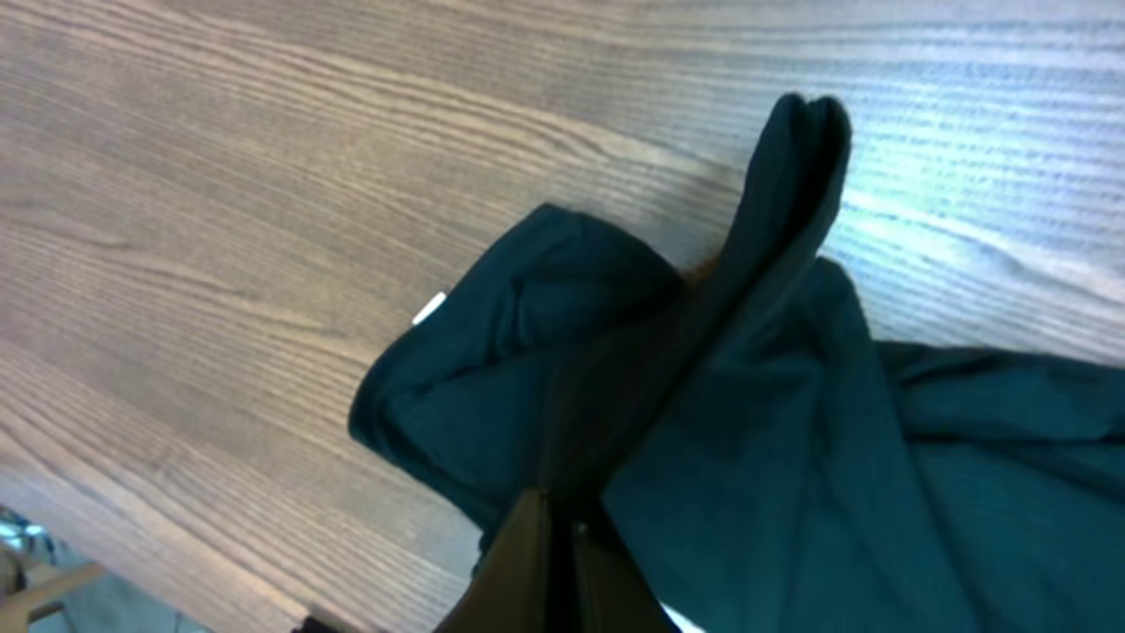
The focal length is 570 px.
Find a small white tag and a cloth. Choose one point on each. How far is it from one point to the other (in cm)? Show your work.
Small white tag: pixel (440, 298), depth ≈ 33.7 cm
Cloth: pixel (856, 484), depth ≈ 26.8 cm
Difference across the image ≈ 22.9 cm
Depth difference = 33.7 - 26.8 = 6.9 cm
Total distance = √(difference across the image² + depth difference²) = √(22.9² + 6.9²) = 23.9 cm
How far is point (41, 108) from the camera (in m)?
0.413
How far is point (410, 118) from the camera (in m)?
0.329
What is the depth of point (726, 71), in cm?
27.7
